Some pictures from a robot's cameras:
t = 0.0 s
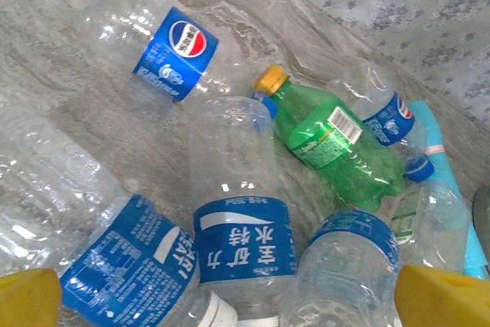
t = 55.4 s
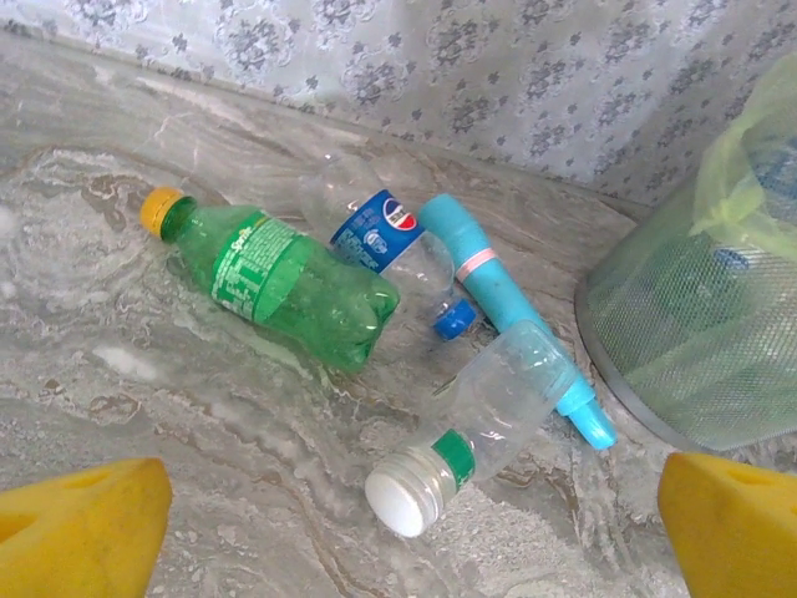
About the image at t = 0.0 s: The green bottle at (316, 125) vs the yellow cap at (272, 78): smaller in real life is the yellow cap.
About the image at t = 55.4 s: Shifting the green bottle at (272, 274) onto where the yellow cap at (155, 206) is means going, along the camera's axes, 0.073 meters left, 0.041 meters up and 0.017 meters forward.
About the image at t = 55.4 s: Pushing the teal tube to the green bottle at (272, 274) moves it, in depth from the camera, closer
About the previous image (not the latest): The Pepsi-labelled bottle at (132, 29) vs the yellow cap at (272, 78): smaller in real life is the yellow cap.
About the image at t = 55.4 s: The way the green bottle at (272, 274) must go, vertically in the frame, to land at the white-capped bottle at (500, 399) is down.
